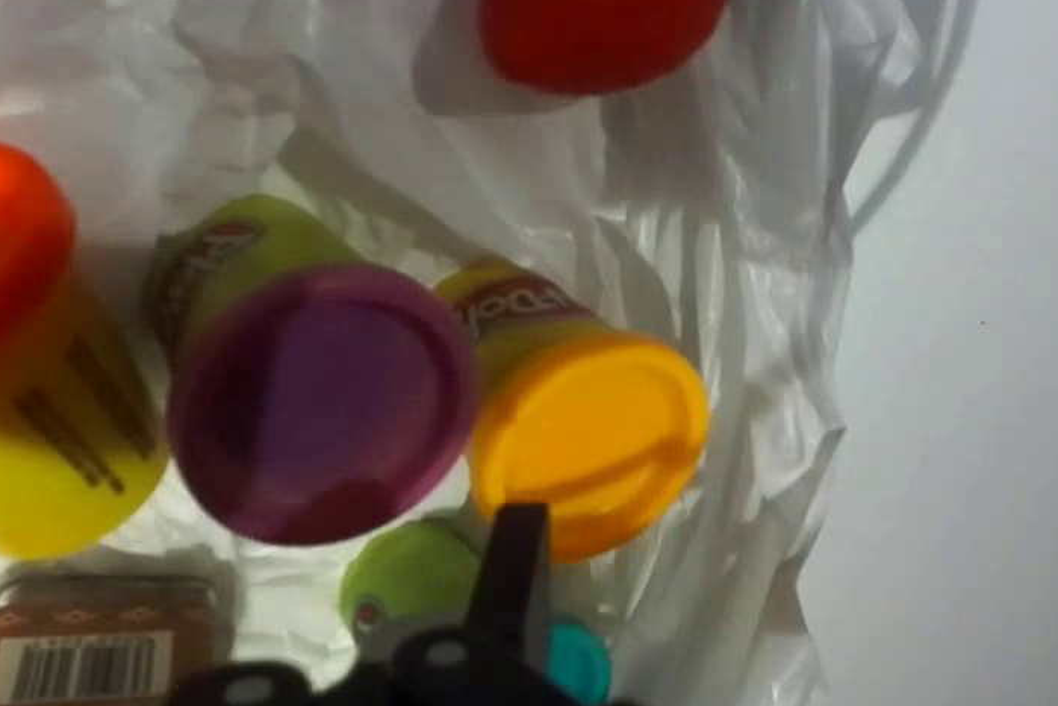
Width-wise, the purple lid seen at (326,379) comes in at 49mm.
